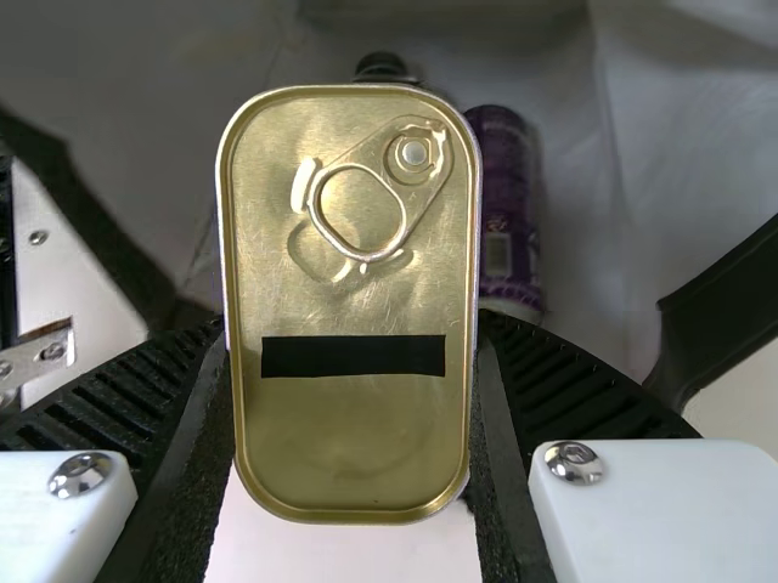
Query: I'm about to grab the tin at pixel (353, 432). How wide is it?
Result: around 5.1 centimeters
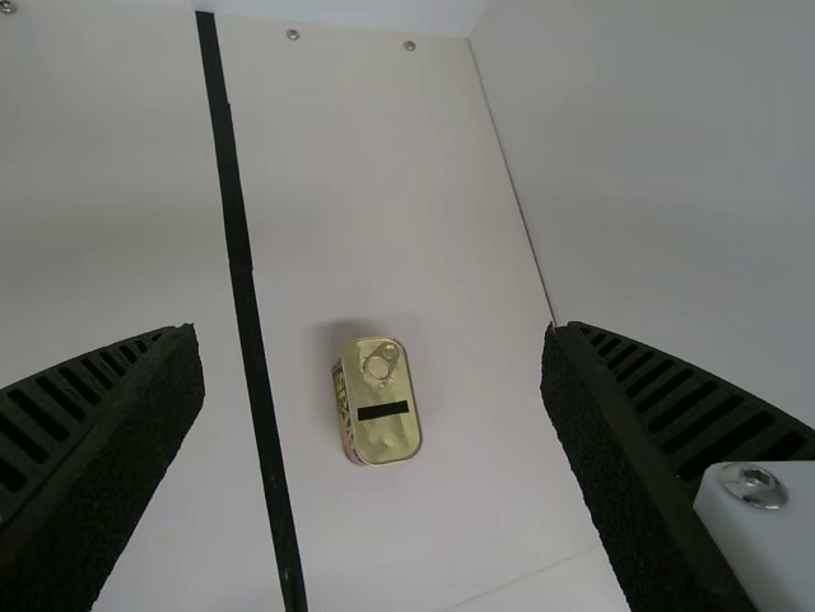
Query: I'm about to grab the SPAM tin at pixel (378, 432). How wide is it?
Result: around 6.2 centimeters
